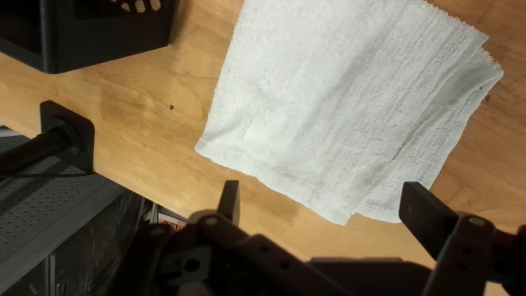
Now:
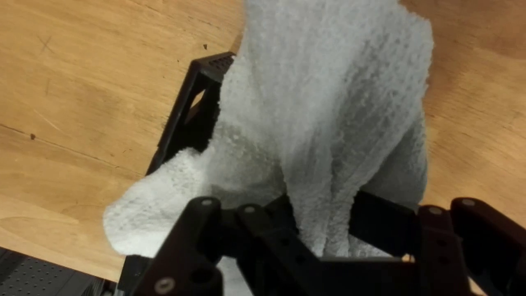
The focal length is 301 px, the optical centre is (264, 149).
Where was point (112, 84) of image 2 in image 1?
out of view
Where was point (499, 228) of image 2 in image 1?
on the gripper
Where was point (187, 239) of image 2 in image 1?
on the gripper
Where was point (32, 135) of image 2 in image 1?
out of view
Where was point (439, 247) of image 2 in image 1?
on the gripper
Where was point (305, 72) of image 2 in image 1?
out of view
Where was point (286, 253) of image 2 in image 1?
on the gripper
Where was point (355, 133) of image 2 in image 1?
out of view
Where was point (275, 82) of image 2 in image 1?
out of view
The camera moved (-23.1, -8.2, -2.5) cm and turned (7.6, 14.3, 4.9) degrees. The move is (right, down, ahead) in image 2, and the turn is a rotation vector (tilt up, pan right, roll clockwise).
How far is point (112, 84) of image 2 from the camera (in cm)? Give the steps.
Match in image 1: out of view, so can't triangulate
Depth ≈ 27.9 cm
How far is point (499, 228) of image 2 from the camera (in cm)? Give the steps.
Match in image 1: it moves with the camera, so can't triangulate
Depth ≈ 10.7 cm
